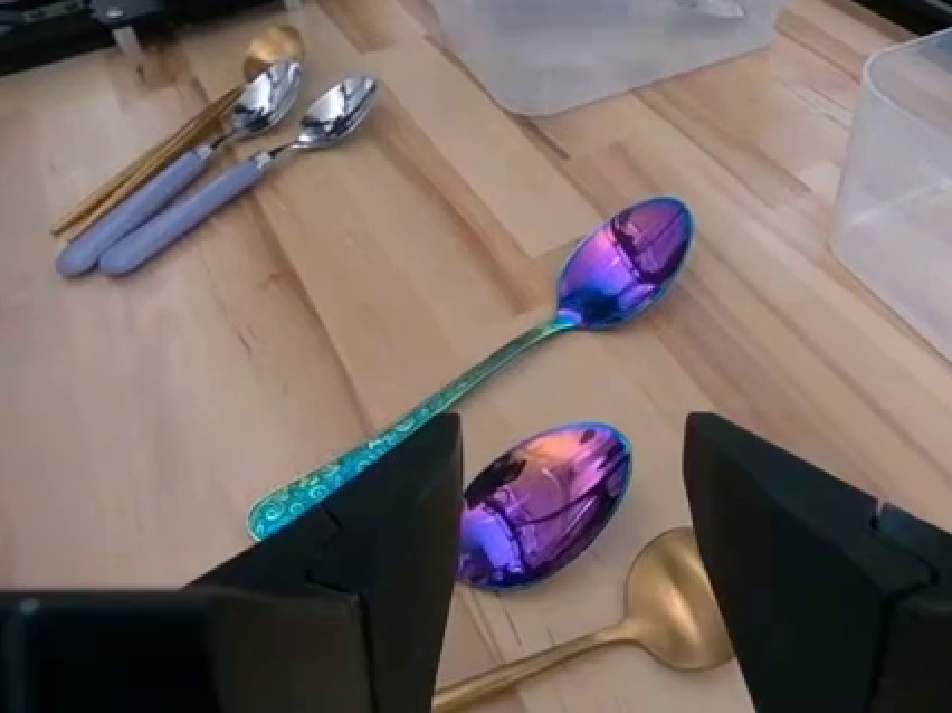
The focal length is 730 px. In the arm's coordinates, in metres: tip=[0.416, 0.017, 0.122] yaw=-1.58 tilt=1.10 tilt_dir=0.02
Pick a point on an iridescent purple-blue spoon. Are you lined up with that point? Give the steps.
Iridescent purple-blue spoon: at (544, 506)
Where the gripper would land if lowered vertically: (582, 690)
Error right in the image ≈ -0.009 m
Error up in the image ≈ 0.045 m
Image right, in the arm's axes = (cos(yaw), sin(yaw)) = (cos(-1.58), sin(-1.58)) = (-0.009, -1.000)
Image up, in the arm's axes = (-sin(yaw), cos(yaw)) = (1.000, -0.009)
Move = error right * image right + error up * image up = -0.009 * (-0.009, -1.000) + 0.045 * (1.000, -0.009) = (0.045, 0.009) m
Target = tip + move = (0.416, 0.017) + (0.045, 0.009) = (0.461, 0.026) m
Distance to move = sqrt(0.045^2 + 0.009^2) = 0.046 m
Lined up (within 0.02 m)? 0.046 >= 0.02, so no
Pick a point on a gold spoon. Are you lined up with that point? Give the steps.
Gold spoon: at (638, 606)
Where the gripper would land if lowered vertically: (582, 690)
Error right in the image ≈ 0.017 m
Error up in the image ≈ 0.021 m
Image right, in the arm's axes = (cos(yaw), sin(yaw)) = (cos(-1.58), sin(-1.58)) = (-0.009, -1.000)
Image up, in the arm's axes = (-sin(yaw), cos(yaw)) = (1.000, -0.009)
Move = error right * image right + error up * image up = 0.017 * (-0.009, -1.000) + 0.021 * (1.000, -0.009) = (0.021, -0.017) m
Target = tip + move = (0.416, 0.017) + (0.021, -0.017) = (0.437, 0.000) m
Distance to move = sqrt(0.021^2 + (-0.017)^2) = 0.027 m
Lined up (within 0.02 m)? 0.027 >= 0.02, so no
